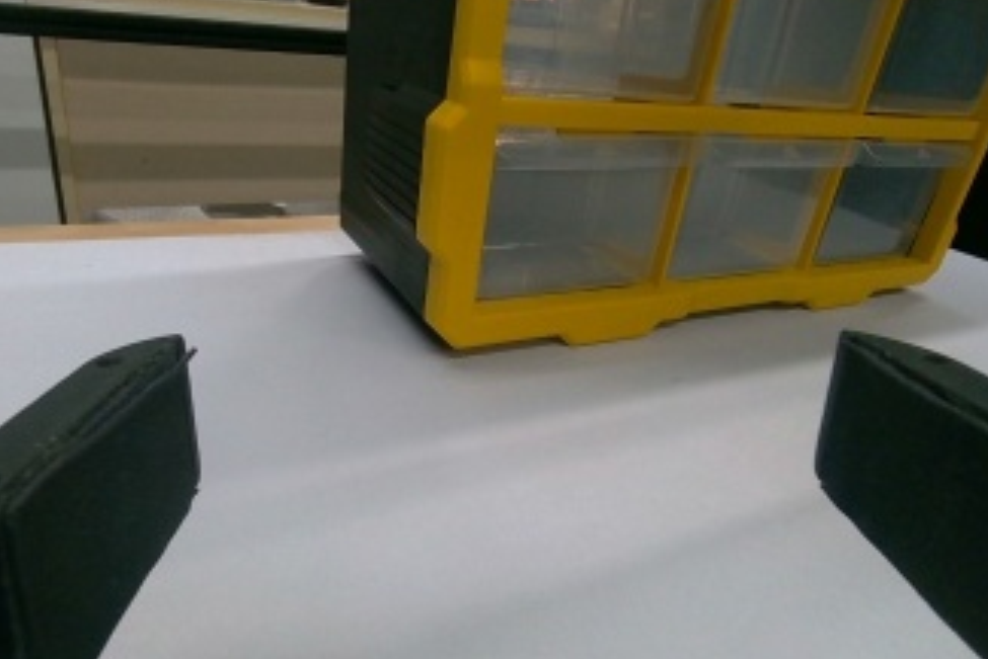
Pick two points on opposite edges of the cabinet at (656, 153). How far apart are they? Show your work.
Actual size: about 40.7 cm
Opposite edges: (342, 153), (983, 153)
Apparent size = 983 - 342 = 641 px
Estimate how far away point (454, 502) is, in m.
0.223
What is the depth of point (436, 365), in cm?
30.6
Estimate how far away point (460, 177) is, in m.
0.266
